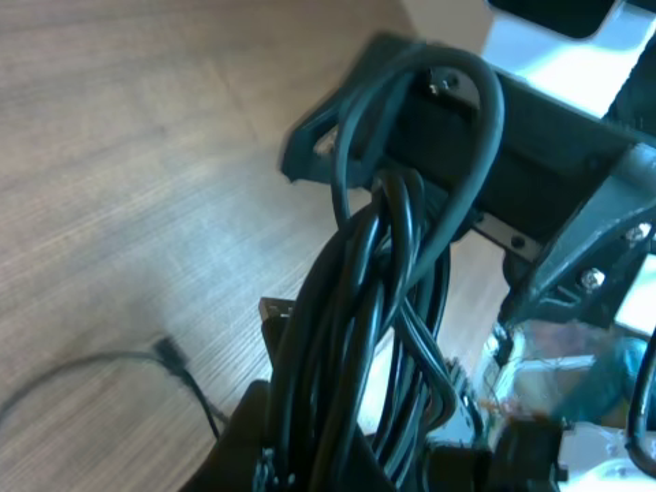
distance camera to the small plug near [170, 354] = 32.4 centimeters
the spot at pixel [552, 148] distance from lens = 15.8 centimeters
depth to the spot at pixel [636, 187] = 13.4 centimeters
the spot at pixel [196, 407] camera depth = 32.8 centimeters
